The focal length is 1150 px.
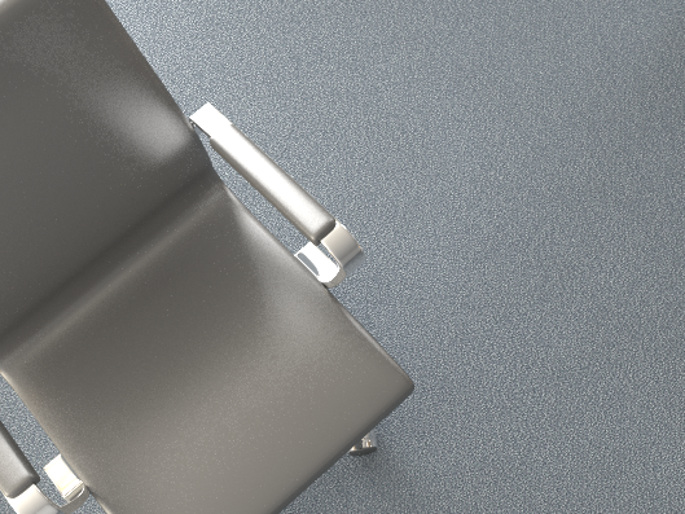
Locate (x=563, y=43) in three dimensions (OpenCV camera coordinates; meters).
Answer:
(0.50, -0.49, 2.58)

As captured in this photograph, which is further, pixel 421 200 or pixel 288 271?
pixel 421 200

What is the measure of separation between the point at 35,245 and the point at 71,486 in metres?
0.39

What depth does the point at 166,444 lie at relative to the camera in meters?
1.81

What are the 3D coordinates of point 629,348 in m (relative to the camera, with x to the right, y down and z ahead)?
(0.59, 0.19, 2.31)

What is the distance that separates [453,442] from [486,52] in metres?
0.90

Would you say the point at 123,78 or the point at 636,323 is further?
the point at 636,323

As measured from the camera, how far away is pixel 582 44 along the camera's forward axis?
8.46 ft

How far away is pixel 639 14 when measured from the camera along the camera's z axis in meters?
2.58

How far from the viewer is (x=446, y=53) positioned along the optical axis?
8.58 ft

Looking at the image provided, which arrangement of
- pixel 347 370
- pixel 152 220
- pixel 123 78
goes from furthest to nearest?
pixel 152 220 > pixel 347 370 > pixel 123 78

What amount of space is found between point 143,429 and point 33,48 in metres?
0.61

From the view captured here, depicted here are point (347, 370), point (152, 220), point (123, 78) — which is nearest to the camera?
point (123, 78)

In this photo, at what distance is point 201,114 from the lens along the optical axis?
6.02ft

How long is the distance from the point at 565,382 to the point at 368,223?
0.55 metres

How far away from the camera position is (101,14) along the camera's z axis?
161 cm

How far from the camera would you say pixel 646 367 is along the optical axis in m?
2.30

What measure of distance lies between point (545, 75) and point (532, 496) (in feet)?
3.10

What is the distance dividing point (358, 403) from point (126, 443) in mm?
367

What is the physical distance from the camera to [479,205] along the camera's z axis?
2.47m

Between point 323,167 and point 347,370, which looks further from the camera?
point 323,167

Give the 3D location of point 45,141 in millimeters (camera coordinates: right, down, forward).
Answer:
(-413, -161, 1666)

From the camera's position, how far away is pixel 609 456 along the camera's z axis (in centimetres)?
224
